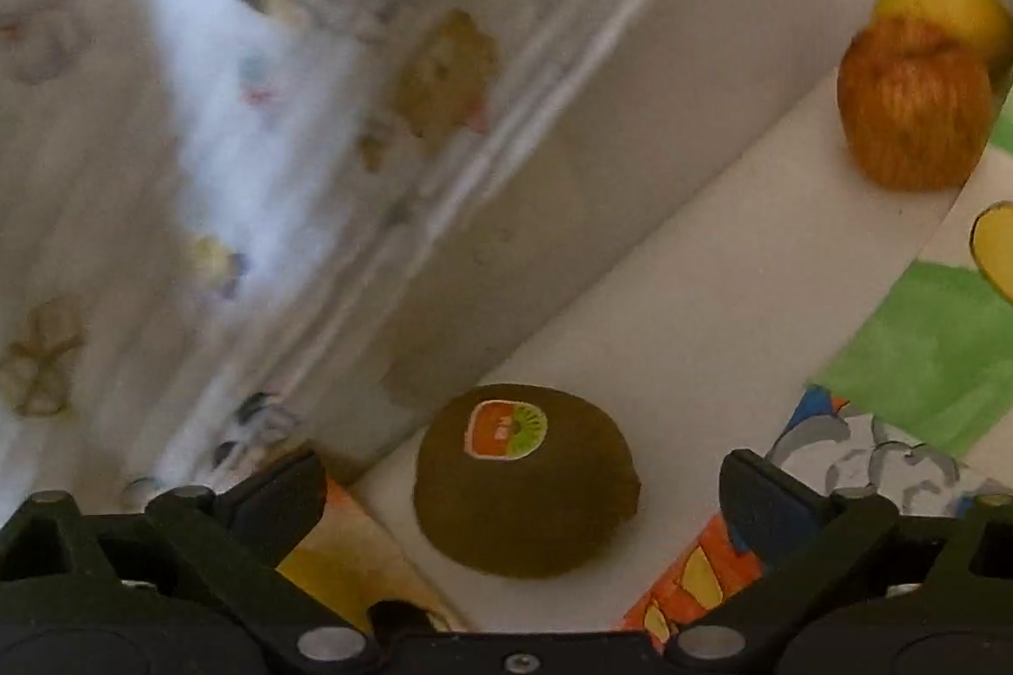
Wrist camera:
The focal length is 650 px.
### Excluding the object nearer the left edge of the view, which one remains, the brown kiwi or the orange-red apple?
The orange-red apple.

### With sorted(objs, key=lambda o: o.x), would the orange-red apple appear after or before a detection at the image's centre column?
After.

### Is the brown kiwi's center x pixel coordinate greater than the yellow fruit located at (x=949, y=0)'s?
No.

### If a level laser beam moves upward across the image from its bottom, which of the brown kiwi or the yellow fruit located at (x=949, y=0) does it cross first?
The brown kiwi.

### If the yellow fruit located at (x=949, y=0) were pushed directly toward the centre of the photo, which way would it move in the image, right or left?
Left.

